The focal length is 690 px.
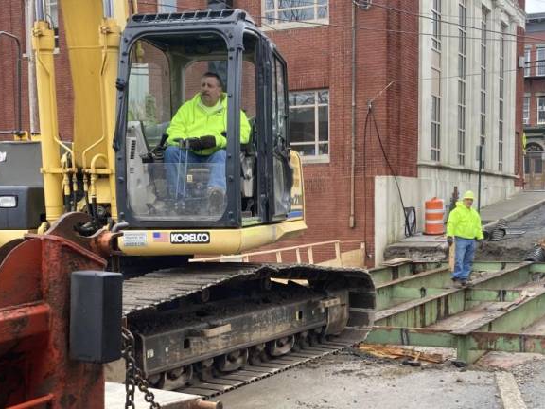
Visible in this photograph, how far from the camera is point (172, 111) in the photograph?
6434mm

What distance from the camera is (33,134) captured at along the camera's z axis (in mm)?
7239

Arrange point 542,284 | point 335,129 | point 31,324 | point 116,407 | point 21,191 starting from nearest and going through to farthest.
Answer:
point 31,324, point 116,407, point 21,191, point 542,284, point 335,129

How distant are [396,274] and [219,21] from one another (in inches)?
398

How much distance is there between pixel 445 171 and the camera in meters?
23.0

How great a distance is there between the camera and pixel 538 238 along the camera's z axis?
746 inches

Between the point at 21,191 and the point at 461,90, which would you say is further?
the point at 461,90

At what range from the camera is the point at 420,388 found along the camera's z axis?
7.16 meters

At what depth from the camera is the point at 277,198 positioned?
663 centimetres

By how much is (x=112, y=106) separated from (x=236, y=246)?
1.61m

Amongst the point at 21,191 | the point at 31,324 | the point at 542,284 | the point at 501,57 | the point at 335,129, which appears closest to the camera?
the point at 31,324

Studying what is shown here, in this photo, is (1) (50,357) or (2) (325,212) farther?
(2) (325,212)

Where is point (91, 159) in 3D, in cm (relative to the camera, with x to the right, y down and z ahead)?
(-153, -38, 585)

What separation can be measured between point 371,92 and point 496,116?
13.0 metres

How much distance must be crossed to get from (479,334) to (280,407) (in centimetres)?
285

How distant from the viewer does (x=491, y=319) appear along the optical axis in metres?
8.84

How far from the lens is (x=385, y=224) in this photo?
18501 millimetres

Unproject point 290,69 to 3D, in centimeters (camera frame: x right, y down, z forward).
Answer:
(49, -380, 1937)

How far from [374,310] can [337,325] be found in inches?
18.5

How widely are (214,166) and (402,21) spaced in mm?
14527

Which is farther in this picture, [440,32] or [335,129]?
[440,32]

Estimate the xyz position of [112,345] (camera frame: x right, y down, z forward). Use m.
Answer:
(-0.58, 0.51, 2.51)

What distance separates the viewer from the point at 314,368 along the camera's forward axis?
8.08 m
